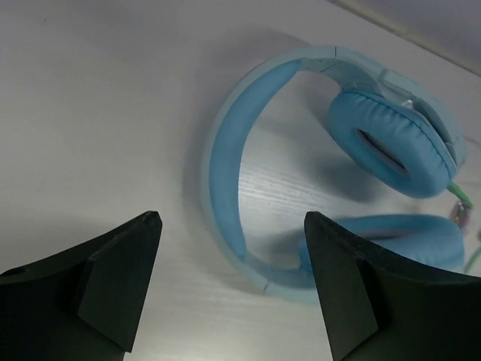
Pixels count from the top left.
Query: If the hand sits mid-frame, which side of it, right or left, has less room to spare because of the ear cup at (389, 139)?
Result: Right.
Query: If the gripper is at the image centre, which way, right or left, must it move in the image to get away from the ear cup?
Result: Left.
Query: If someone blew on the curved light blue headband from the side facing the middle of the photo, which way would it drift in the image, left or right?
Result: Right.
